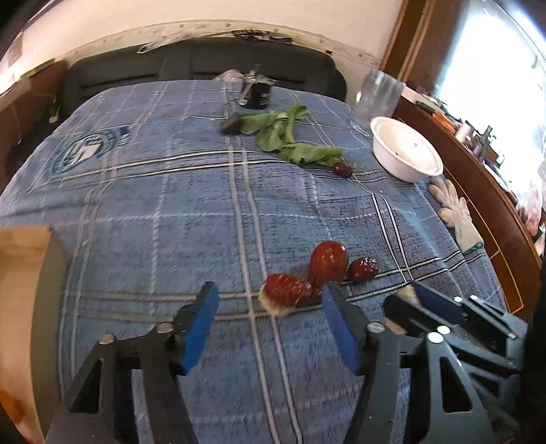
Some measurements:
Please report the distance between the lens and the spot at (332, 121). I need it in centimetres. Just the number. 38.6
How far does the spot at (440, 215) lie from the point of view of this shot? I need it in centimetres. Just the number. 25.7
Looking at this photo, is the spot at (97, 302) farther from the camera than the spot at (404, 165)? Nope
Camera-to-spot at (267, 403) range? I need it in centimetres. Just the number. 9.7
